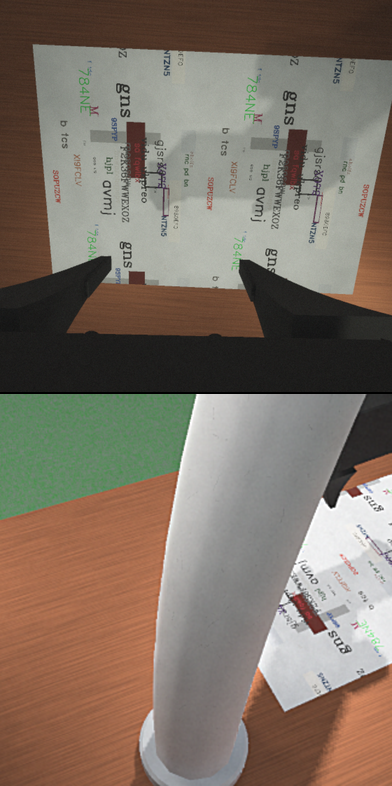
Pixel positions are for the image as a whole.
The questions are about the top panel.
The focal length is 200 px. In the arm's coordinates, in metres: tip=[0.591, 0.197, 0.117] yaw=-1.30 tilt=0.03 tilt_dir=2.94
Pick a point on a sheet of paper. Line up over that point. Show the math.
Sheet of paper: pixel (210, 162)
Spot straight below the gripper: (183, 228)
Gap right in the picture ≈ 0.023 m
Gap up in the picture ≈ 0.061 m
Picture right, in the arm's axes = (cos(yaw), sin(yaw)) = (cos(-1.30), sin(-1.30)) = (0.267, -0.964)
Picture up, in the arm's axes = (-sin(yaw), cos(yaw)) = (0.964, 0.267)
Move = gap right × picture right + gap up × picture up = 0.023 × (0.267, -0.964) + 0.061 × (0.964, 0.267) = (0.065, -0.006) m
New position = tip + move = (0.591, 0.197) + (0.065, -0.006) = (0.656, 0.191) m
Length of the move = √(0.065² + (-0.006)²) = 0.065 m
Already lined up (within 0.02 m)? 0.065 ≥ 0.02, so no
